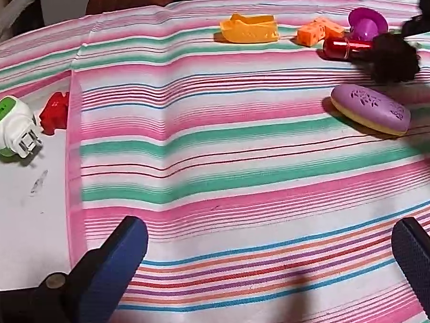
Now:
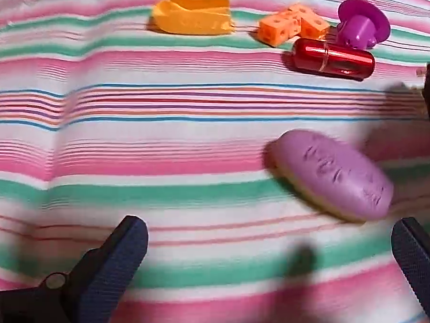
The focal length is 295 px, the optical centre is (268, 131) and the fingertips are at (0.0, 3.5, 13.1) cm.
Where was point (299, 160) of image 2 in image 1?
[348, 96]
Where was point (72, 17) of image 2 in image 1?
[144, 38]
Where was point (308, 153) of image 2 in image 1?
[353, 93]
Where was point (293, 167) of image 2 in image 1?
[345, 103]
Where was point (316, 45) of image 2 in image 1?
[340, 40]
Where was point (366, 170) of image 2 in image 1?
[391, 101]
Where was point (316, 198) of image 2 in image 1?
[364, 122]
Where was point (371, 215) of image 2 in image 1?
[401, 129]
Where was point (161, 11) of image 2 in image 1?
[225, 27]
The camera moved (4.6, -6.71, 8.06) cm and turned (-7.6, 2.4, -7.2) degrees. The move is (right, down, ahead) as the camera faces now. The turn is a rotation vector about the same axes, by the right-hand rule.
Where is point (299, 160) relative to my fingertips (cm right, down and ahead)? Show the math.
Same point in image 1: (348, 96)
Lens distortion: small
Without the rotation = (348, 96) rotated by (7.6, -2.4, 7.2) degrees = (343, 66)
Disparity in y = 66 - 160 = -94 px
Pixels from centre = 66 - 131 = -65 px
Depth = (focal length × move down - pixels from centre × move ahead) / disparity = (295 × (-6.71) - (-65) × 8.06) / (-94) = (-1979.45 - (-523.9)) / (-94) = -1455.55 / (-94) = 15.5 cm
Right of the camera = (x - centre x) × depth / focal length = (299 - 268) × 15.5 / 295 = 1.6 cm
Down from the camera = (y - centre y) × depth / focal length = (160 - 131) × 15.5 / 295 = 1.5 cm
From the fingertips = (right, down, depth) - fingertips = (1.6, 1.5, 15.5) - (0.0, 3.5, 13.1) = (1.6, -2.0, 2.4) cm
Between the fingers? no
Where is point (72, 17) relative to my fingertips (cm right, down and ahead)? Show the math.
Same point in image 1: (144, 38)
Lens distortion: too large to triangulate
Depth by eye ≈ 23.3 cm
Right of the camera ≈ -19.8 cm
Down from the camera ≈ -11.5 cm
From the fingertips = (right, down, depth) - fingertips = (-19.8, -11.5, 23.3) - (0.0, 3.5, 13.1) = (-19.8, -15.0, 10.2) cm
Between the fingers? no
